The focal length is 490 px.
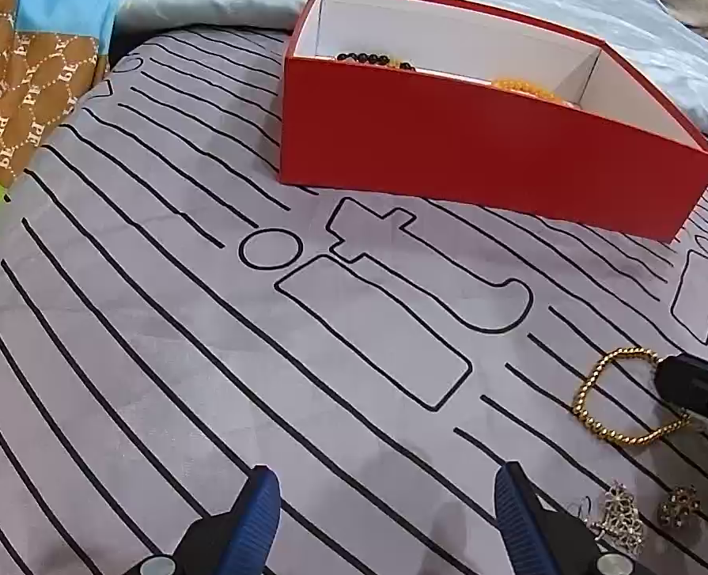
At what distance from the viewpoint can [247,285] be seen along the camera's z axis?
18.1 cm

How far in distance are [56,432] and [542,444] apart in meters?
0.17

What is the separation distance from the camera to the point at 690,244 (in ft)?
0.82

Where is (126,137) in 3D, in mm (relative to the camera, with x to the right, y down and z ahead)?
(-126, -86, 242)

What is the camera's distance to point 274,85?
0.30 meters

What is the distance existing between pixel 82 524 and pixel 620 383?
0.665 ft

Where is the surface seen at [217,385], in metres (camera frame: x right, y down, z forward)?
(-0.045, 0.031, 0.152)

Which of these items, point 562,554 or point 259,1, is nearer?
point 562,554

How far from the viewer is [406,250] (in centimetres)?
20.7

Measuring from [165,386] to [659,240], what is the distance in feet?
0.87

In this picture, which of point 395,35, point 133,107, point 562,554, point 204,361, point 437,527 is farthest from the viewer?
point 395,35

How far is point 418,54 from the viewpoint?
13.60 inches

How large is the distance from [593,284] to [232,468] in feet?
0.58

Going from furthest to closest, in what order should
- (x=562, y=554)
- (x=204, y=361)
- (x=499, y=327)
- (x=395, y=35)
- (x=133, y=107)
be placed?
(x=395, y=35) > (x=133, y=107) > (x=499, y=327) > (x=204, y=361) > (x=562, y=554)

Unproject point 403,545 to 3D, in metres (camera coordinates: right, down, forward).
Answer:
(0.014, 0.075, 0.127)

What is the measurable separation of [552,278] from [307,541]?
0.507 feet

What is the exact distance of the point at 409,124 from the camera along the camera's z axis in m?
0.20

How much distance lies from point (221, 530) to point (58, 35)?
0.40 meters

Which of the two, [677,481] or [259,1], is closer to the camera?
[677,481]

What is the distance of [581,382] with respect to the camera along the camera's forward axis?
17.4cm

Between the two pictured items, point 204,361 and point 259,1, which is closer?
point 204,361

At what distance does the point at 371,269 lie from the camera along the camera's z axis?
0.20 meters

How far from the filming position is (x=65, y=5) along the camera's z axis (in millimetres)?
306
